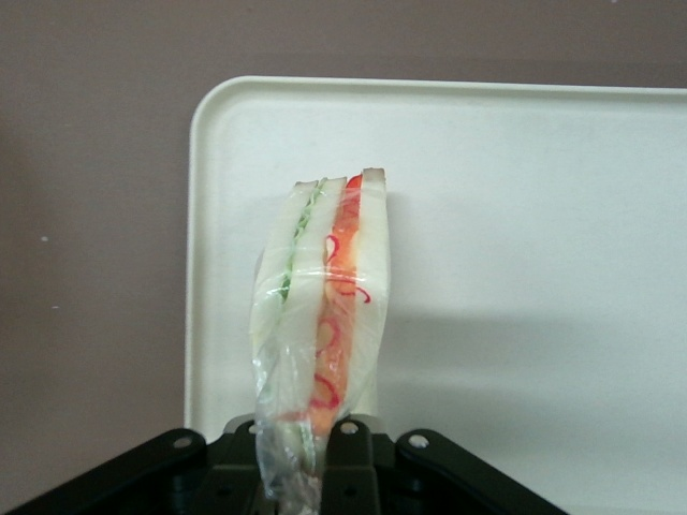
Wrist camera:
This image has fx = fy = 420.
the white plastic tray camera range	247 mm
